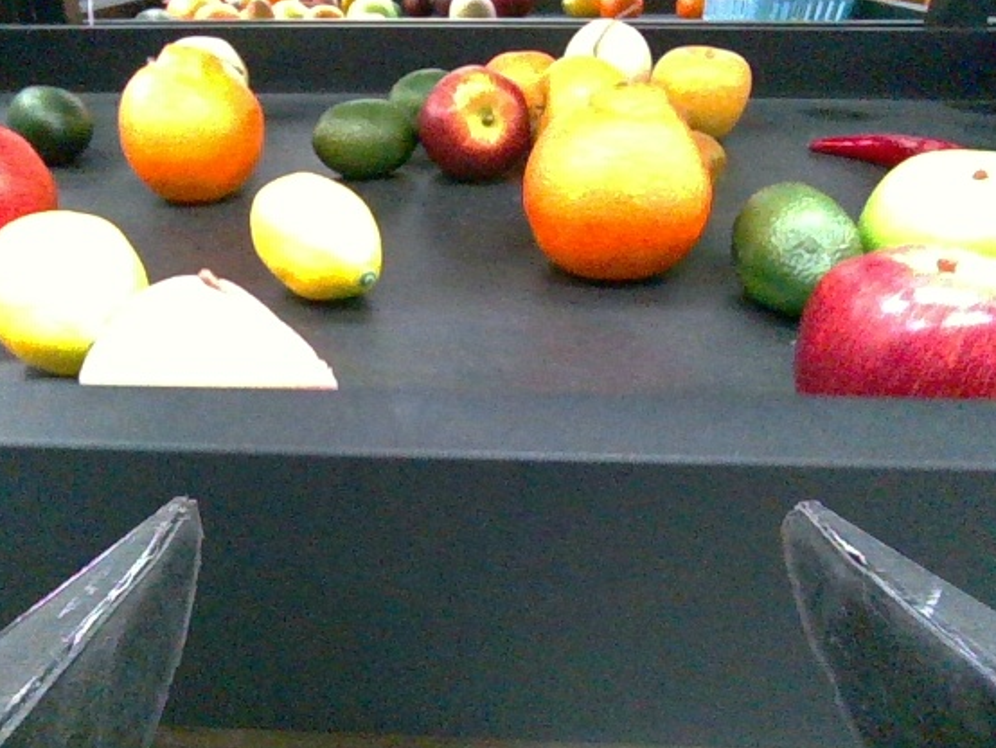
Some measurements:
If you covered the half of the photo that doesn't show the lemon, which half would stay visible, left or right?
left
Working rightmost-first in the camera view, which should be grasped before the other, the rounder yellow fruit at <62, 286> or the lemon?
the lemon
